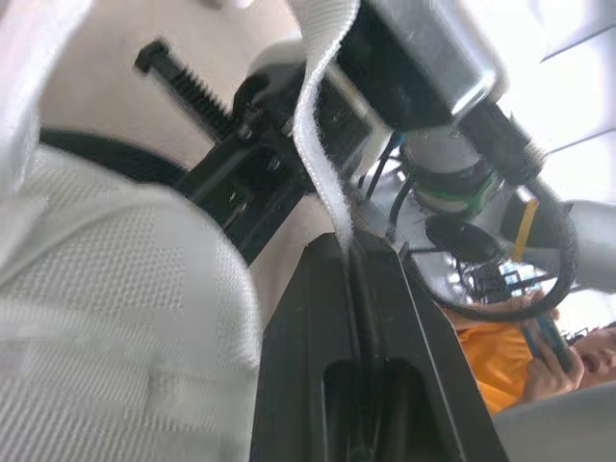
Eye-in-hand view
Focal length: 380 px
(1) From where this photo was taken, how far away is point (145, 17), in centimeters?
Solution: 19.6 cm from the camera.
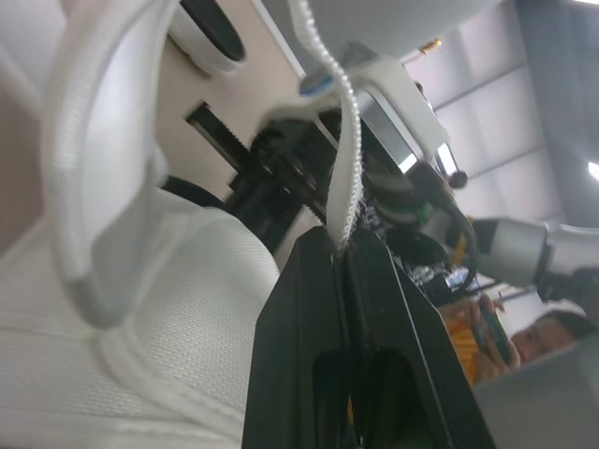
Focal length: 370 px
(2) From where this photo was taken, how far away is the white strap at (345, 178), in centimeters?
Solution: 8.3 cm from the camera.
